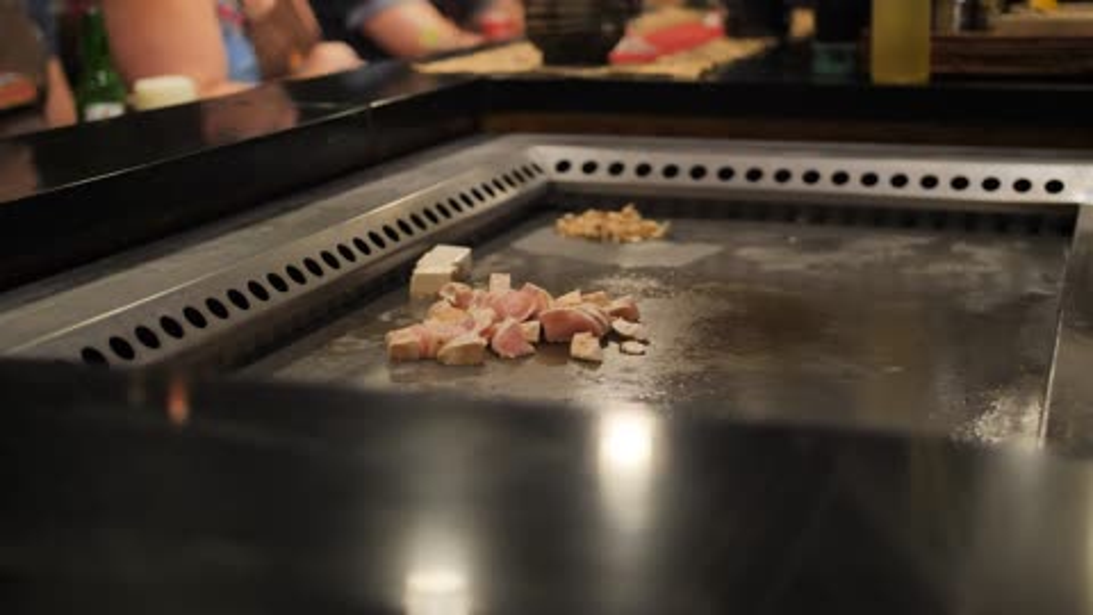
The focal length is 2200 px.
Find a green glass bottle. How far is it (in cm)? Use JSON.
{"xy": [99, 74], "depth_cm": 317.4}
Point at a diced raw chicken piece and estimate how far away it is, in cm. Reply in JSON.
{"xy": [572, 322], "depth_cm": 188.4}
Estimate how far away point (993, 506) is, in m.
1.159
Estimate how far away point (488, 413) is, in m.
1.239
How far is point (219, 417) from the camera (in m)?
1.244
